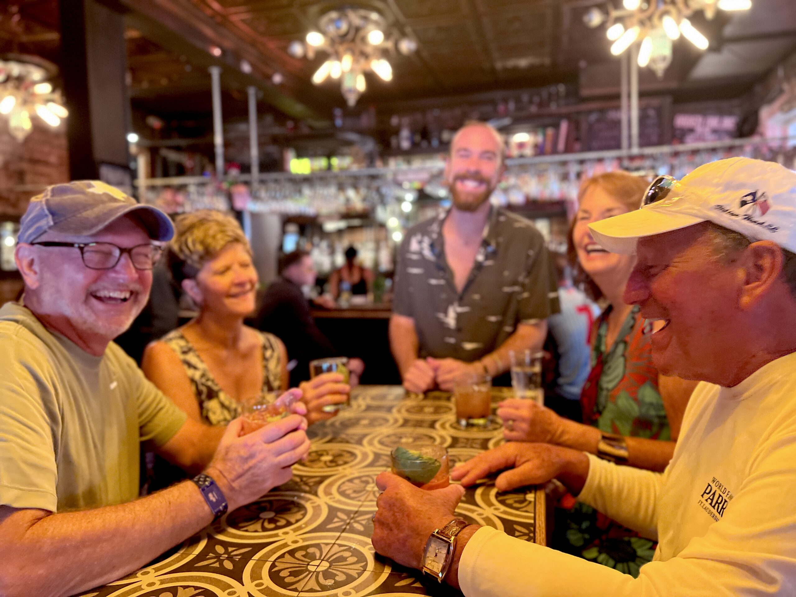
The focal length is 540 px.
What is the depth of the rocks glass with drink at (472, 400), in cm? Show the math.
Endpoints: (472, 375), (472, 424)
Physical span ≈ 17.0 cm
Span in pixels = 424 - 375 = 49 px
Distance = focal length × physical span / span in pixels = 540 × 17.0 / 49 = 187.3 cm
